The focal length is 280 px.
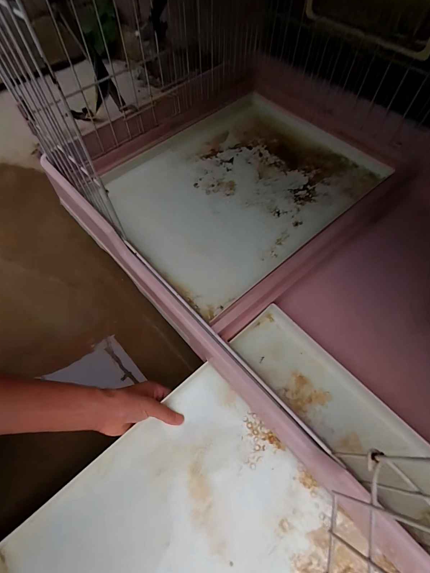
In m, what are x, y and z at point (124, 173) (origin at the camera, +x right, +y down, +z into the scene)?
(-0.204, -0.246, 0.635)

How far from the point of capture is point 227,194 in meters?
0.63

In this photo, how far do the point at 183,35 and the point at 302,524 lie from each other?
104.6 centimetres

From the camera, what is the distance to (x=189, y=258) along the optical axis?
0.52 m

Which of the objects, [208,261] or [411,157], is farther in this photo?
[411,157]

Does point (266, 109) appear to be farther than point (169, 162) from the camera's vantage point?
Yes

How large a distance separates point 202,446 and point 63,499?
0.683 feet

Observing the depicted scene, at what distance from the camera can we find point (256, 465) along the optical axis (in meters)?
0.36

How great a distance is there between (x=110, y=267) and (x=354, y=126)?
627mm

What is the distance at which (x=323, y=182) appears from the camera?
2.114 ft

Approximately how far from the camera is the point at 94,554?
1.064ft

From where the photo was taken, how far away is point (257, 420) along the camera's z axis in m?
0.39

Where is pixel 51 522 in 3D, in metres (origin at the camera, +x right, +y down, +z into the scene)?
(-0.226, 0.326, 0.339)

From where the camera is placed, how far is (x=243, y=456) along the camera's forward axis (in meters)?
0.37

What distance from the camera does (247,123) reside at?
0.75 metres

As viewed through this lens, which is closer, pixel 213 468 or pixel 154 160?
pixel 213 468

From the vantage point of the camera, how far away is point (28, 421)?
1.002 feet

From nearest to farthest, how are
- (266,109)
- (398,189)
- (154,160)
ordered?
(398,189), (154,160), (266,109)

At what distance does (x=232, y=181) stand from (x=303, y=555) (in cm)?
65.2

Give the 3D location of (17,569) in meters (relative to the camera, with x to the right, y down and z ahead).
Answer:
(-0.258, 0.369, 0.311)

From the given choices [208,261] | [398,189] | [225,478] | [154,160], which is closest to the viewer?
[225,478]

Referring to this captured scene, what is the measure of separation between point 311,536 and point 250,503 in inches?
3.18

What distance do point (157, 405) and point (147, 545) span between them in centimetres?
17.8
